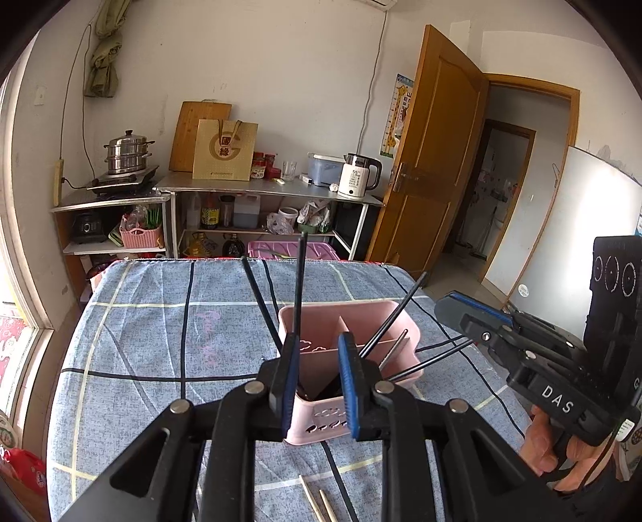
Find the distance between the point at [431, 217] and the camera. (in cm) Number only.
159.0
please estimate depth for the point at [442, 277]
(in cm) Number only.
237.9
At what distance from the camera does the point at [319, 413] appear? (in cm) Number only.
20.9
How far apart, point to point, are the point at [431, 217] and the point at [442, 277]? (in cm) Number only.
103.1
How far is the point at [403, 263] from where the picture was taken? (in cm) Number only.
172.8
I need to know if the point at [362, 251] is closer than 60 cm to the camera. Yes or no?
no
